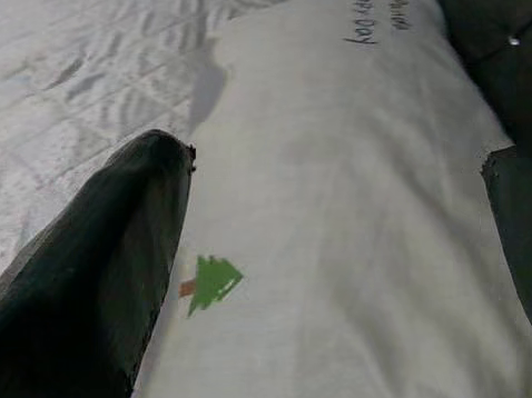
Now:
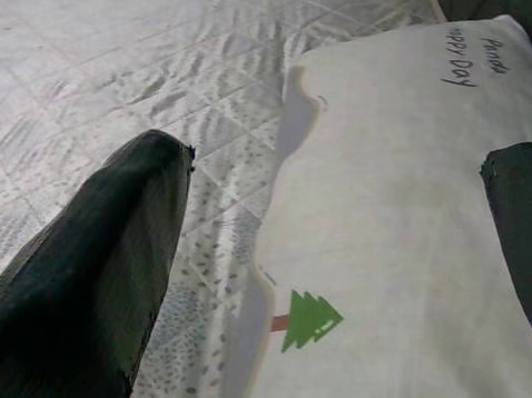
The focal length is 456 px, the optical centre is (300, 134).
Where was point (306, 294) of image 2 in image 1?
[210, 257]
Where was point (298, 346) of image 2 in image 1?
[203, 308]
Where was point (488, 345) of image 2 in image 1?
[374, 284]
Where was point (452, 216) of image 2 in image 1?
[346, 168]
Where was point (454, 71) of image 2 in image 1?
[357, 30]
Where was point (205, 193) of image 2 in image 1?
hidden
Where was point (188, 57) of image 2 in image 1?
[106, 37]
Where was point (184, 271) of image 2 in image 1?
hidden
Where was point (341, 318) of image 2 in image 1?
[241, 276]
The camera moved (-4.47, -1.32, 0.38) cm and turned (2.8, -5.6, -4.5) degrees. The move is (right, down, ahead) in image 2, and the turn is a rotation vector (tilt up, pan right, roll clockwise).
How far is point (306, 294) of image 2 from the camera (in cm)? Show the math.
Same point in image 1: (210, 257)
Lens distortion: small
Without the rotation = (210, 257) rotated by (-2.8, 5.6, 4.5) degrees = (244, 273)
Disparity in x = 244 - 306 = -62 px
Pixels from centre = 244 - 300 = -56 px
Depth = (focal length × move right - pixels from centre × move ahead) / disparity = (456 × (-4.47) - (-56) × 0.38) / (-62) = (-2038.32 - (-21.28)) / (-62) = -2017.04 / (-62) = 32.5 cm
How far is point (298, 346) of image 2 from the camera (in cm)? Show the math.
Same point in image 1: (203, 308)
Lens distortion: small
Without the rotation = (203, 308) rotated by (-2.8, 5.6, 4.5) degrees = (233, 324)
Disparity in x = 233 - 298 = -65 px
Pixels from centre = 233 - 300 = -67 px
Depth = (focal length × move right - pixels from centre × move ahead) / disparity = (456 × (-4.47) - (-67) × 0.38) / (-65) = (-2038.32 - (-25.46)) / (-65) = -2012.86 / (-65) = 31.0 cm
